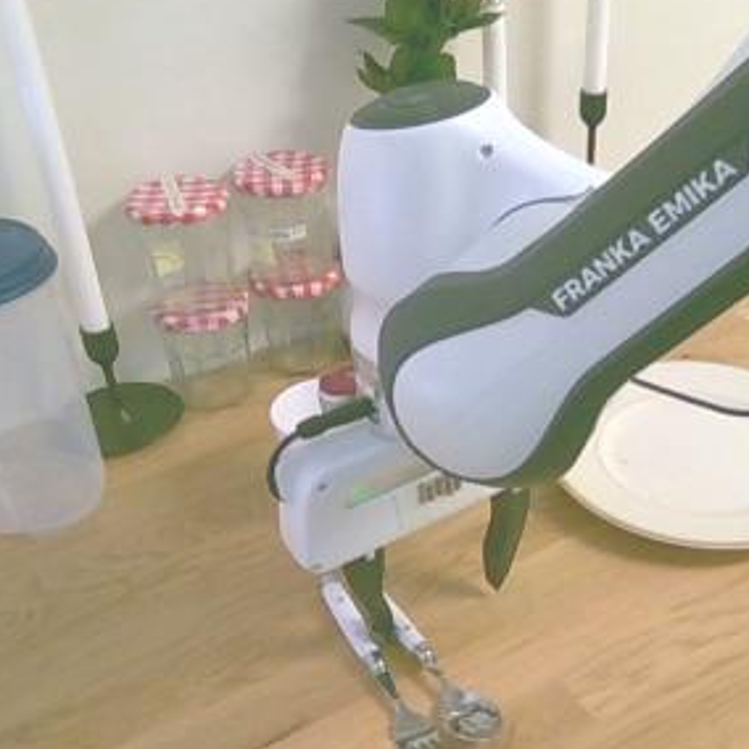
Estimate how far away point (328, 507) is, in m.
0.57
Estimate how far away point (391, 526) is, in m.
0.61
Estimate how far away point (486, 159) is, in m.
0.47
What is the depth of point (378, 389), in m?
0.55
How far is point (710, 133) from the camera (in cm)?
33.1
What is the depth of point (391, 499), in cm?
59.7
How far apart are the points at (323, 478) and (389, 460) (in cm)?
4.1
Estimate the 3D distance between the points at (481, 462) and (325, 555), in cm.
19.6
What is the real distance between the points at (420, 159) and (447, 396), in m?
0.13
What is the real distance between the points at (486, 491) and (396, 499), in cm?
6.7
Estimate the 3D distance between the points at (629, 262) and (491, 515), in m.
0.34
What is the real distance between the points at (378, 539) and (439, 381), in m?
0.22
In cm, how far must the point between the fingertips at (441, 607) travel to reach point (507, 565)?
5.4
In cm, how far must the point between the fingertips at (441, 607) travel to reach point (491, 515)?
7.7
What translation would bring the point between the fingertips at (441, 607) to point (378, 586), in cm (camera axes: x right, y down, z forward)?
-3.7, -2.2, -6.5
